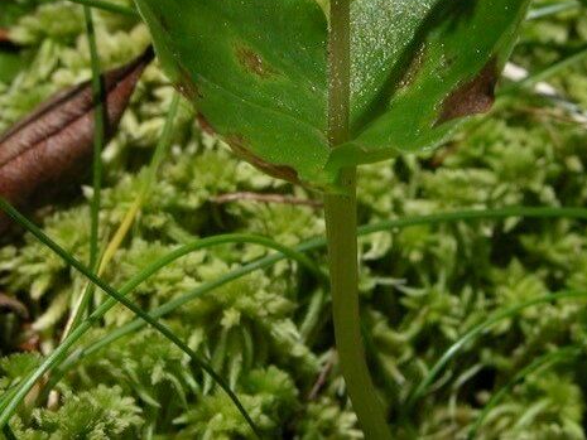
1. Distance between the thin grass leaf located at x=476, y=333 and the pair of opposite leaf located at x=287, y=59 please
4.8 centimetres
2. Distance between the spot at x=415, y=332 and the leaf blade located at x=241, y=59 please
5.7 centimetres
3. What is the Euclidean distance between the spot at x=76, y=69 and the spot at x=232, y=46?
5.9 centimetres
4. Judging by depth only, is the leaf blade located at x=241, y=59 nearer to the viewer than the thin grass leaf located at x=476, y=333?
yes
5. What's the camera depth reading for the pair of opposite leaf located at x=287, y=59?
16.3 centimetres
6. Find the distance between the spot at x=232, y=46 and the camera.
15.9 centimetres
